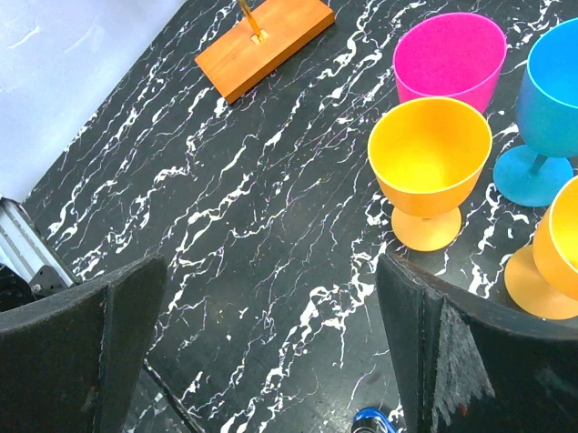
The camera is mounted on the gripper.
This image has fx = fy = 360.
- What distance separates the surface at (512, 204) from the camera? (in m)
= 0.381
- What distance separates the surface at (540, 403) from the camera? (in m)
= 0.060
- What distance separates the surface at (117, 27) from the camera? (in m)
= 0.664
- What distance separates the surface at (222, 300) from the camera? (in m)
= 0.456
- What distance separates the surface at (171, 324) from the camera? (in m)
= 0.469
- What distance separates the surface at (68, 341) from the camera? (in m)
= 0.080
